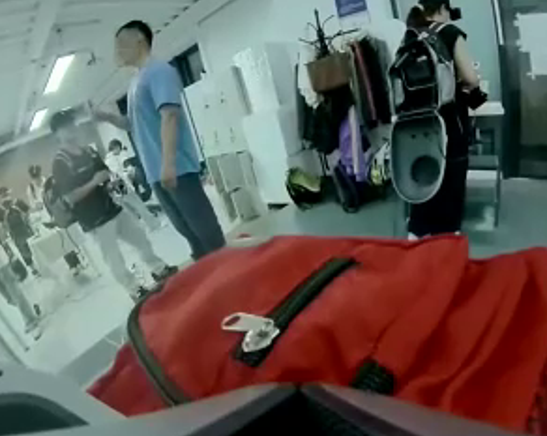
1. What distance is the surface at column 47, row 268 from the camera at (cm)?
313.7 centimeters
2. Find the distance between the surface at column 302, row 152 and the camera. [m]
2.925 meters
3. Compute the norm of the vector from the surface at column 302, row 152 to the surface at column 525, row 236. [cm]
214.2 centimeters
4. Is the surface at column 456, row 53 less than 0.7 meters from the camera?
no
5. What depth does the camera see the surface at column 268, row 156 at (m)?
2.954 meters
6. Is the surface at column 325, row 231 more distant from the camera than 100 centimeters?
yes
